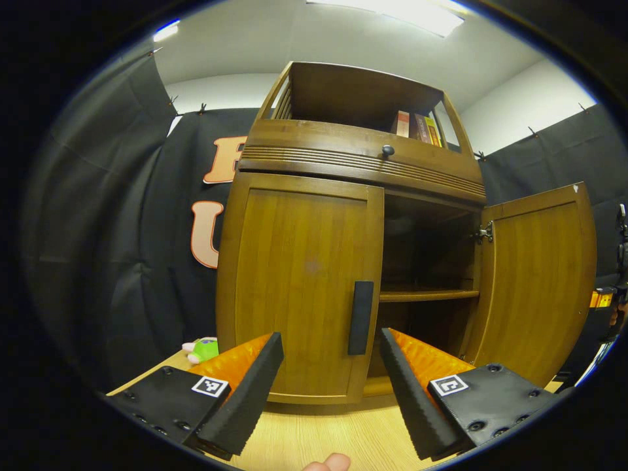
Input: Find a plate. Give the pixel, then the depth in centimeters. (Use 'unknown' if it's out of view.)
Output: unknown
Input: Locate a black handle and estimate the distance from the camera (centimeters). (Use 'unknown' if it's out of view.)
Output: (362,317), 29.3 cm
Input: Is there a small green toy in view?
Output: Yes.
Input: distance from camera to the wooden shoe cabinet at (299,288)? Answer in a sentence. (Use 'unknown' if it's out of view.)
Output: By my estimate, the wooden shoe cabinet at (299,288) is 33.0 cm from the camera.
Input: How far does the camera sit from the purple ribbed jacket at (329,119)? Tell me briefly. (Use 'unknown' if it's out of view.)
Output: unknown
